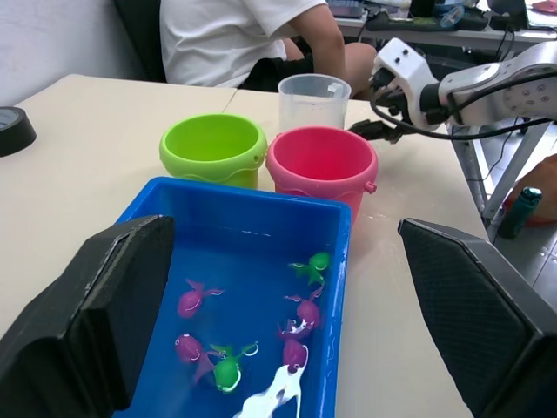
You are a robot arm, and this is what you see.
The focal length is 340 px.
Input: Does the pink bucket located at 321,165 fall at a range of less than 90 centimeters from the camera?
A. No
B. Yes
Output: B
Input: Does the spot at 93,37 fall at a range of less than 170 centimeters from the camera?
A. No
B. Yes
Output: B
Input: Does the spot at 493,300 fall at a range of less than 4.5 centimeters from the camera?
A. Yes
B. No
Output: B
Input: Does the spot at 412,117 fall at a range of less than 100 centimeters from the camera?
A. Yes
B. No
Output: A
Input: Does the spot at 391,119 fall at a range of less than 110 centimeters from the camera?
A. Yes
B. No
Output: A
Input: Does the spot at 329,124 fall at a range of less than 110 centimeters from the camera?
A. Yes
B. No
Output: A
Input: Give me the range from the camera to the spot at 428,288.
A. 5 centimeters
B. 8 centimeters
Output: B
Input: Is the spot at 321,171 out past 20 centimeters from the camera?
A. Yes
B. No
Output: A
